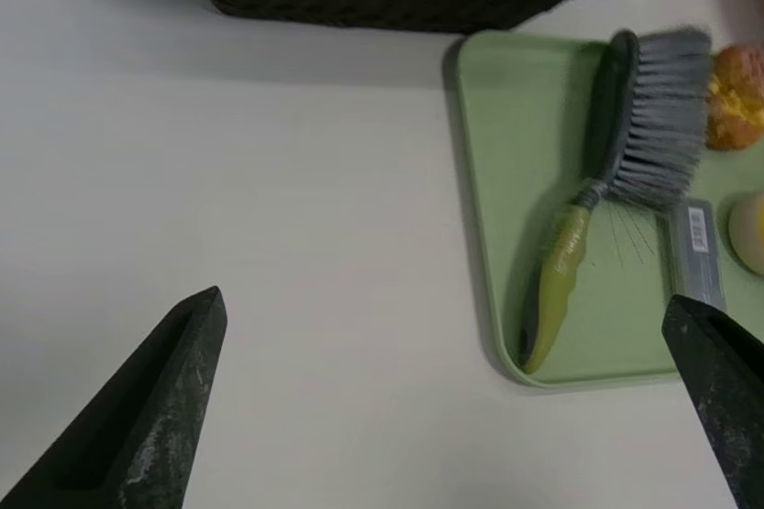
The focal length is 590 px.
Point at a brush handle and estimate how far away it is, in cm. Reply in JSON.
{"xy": [547, 306], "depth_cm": 37.6}
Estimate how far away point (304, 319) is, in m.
0.367
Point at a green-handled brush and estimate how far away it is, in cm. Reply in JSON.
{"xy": [648, 106], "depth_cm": 41.4}
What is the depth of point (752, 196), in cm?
45.3
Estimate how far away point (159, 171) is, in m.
0.367
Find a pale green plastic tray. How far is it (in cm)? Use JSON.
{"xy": [526, 72], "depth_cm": 45.2}
